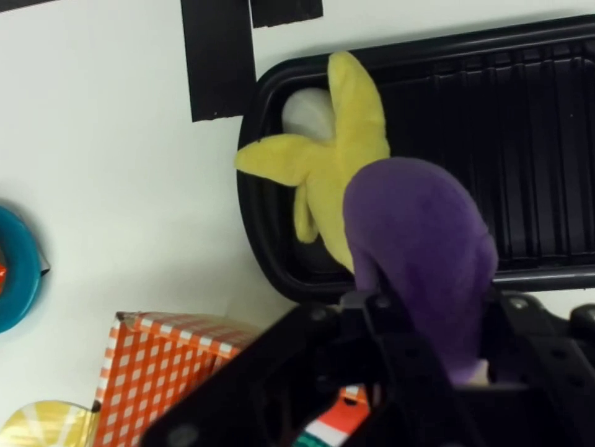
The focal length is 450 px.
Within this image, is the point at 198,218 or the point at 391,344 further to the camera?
the point at 198,218

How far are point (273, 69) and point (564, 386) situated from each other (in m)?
0.25

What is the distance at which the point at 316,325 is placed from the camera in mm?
117

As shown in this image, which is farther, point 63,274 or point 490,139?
point 63,274

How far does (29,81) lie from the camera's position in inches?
14.23

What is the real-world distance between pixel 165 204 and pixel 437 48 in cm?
21.1

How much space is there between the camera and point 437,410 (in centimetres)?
7.6

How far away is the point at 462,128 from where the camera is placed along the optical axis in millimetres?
279

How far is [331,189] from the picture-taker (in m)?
0.25

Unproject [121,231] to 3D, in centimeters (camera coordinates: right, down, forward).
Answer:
(-12.7, 0.6, 34.5)

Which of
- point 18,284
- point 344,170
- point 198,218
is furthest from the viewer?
point 18,284

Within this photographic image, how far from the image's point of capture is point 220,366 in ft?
0.34

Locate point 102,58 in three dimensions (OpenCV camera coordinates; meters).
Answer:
(-0.141, -0.121, 0.346)

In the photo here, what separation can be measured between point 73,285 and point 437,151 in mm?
281

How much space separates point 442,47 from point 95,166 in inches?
10.08

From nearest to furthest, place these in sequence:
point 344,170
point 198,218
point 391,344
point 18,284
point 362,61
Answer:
point 391,344
point 344,170
point 362,61
point 198,218
point 18,284

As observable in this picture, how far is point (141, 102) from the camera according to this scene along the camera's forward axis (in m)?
0.34

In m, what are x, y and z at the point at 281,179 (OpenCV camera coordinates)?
(-0.009, -0.025, 0.264)

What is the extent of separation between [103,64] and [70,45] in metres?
0.03

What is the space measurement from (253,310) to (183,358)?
0.06m

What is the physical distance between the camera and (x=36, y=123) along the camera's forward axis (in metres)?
0.36

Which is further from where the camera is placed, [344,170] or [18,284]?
[18,284]

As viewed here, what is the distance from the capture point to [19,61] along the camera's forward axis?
1.192 feet
